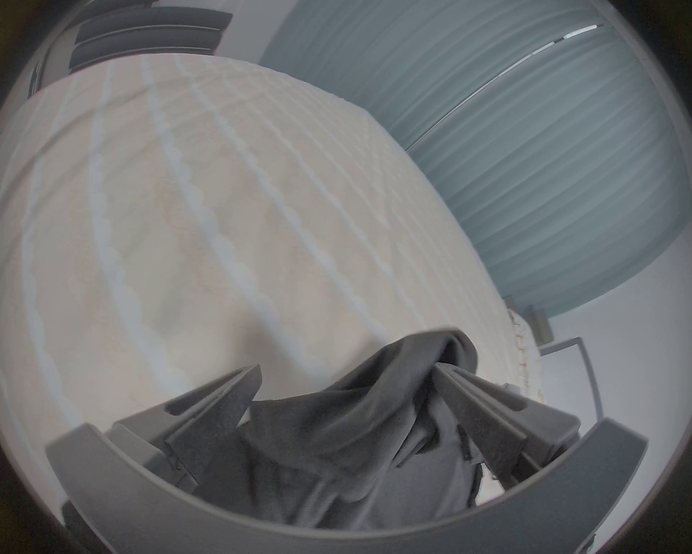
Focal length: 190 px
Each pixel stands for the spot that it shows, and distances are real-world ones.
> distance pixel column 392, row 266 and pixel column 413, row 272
5 centimetres
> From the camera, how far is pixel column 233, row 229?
13 centimetres
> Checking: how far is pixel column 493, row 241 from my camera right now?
105 centimetres
